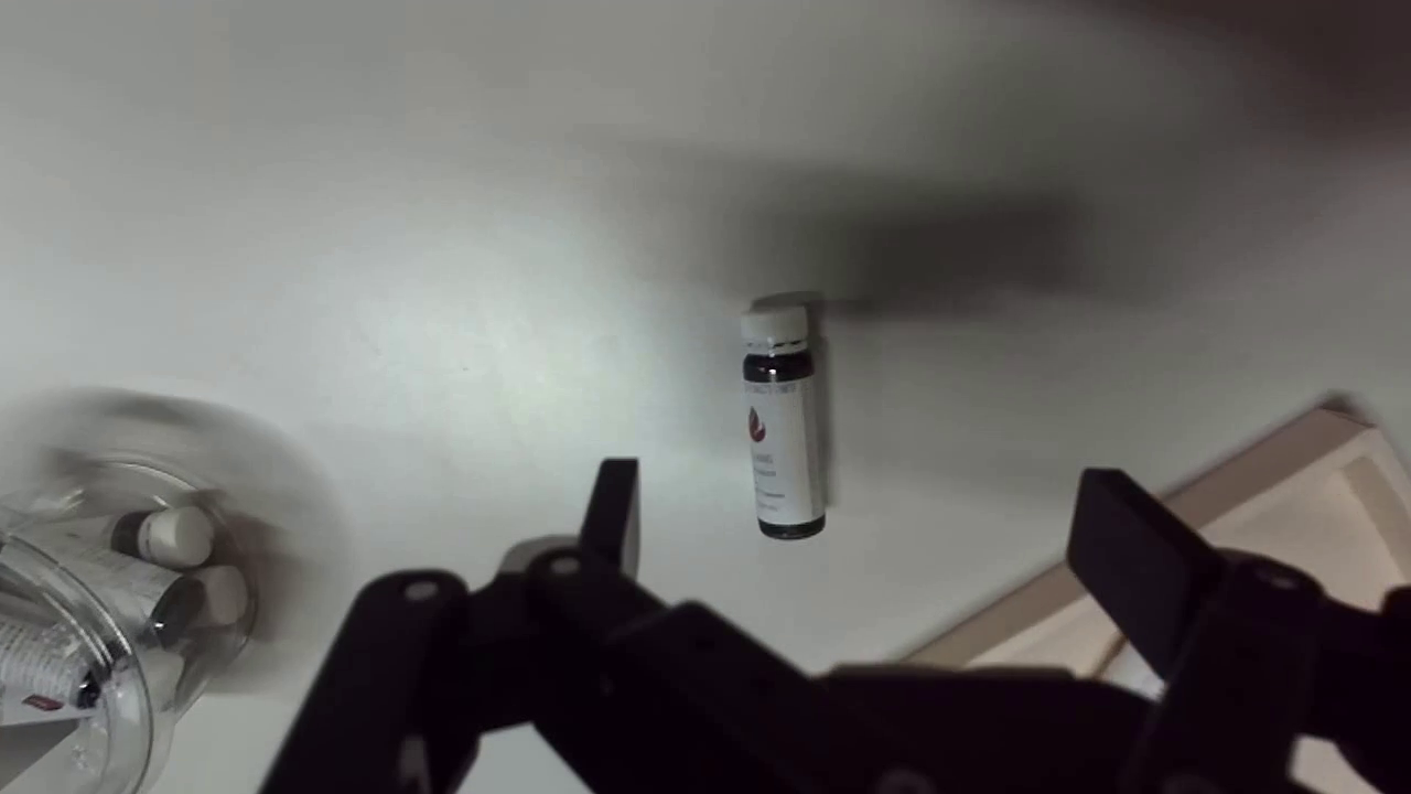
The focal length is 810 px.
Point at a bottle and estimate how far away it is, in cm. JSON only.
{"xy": [781, 422], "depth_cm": 26.5}
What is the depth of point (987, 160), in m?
0.263
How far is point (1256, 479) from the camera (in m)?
0.275
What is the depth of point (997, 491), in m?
0.291
